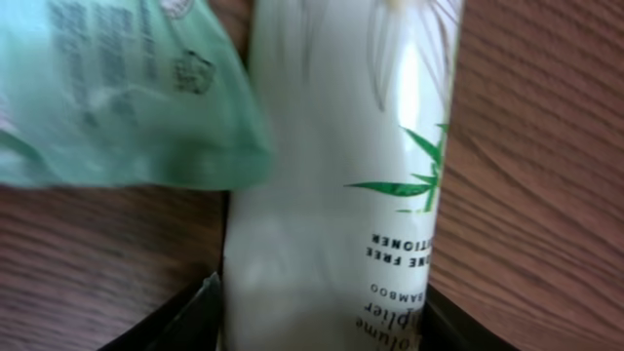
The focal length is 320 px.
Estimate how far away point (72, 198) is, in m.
0.091
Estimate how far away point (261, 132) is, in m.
0.090
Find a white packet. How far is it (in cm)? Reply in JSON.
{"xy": [330, 232], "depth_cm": 7.9}
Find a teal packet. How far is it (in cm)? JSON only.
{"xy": [129, 107], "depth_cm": 8.7}
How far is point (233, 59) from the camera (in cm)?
9.4
